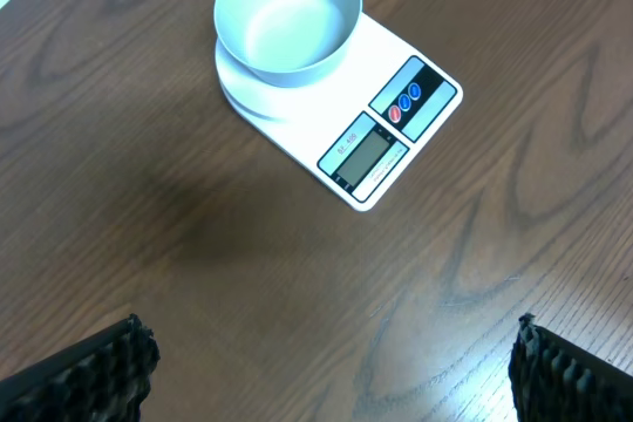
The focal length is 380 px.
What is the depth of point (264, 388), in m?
0.323
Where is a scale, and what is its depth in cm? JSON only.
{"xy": [352, 123], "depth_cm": 34.3}
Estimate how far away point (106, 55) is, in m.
0.400
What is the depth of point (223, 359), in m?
0.329
